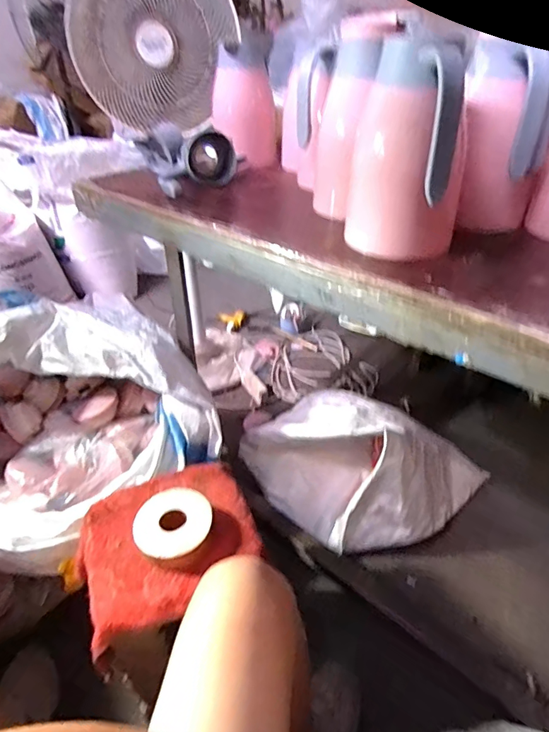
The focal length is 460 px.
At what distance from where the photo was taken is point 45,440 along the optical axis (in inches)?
33.35

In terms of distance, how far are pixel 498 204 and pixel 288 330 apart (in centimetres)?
118.1

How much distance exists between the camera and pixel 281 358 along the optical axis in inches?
63.44

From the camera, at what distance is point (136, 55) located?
3.274 feet

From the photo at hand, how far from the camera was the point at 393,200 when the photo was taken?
55.9 cm

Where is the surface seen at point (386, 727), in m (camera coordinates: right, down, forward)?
(0.190, 0.614, 0.780)

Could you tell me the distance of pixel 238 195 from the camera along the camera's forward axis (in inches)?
36.55

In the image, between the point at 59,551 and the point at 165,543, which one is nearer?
the point at 165,543

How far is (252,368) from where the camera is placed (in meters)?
1.575

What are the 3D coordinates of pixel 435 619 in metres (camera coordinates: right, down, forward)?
(0.308, 0.486, 0.881)

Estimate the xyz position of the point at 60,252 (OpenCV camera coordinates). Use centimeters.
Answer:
(-91.1, -48.4, 195.4)

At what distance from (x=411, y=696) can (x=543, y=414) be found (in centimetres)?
85.4

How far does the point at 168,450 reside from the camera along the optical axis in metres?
0.832

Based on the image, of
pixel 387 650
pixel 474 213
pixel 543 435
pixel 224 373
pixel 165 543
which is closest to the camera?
pixel 165 543

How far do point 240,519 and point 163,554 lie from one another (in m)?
0.113

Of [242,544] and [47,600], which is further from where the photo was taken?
[47,600]

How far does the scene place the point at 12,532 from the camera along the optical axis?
720 millimetres

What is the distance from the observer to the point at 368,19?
0.590 m

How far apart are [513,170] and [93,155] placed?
5.757 feet

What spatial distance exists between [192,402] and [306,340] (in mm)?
964

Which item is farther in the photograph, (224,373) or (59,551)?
(224,373)

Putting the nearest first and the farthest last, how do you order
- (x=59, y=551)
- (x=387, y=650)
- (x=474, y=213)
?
1. (x=474, y=213)
2. (x=59, y=551)
3. (x=387, y=650)

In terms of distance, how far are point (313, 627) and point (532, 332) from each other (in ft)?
2.356
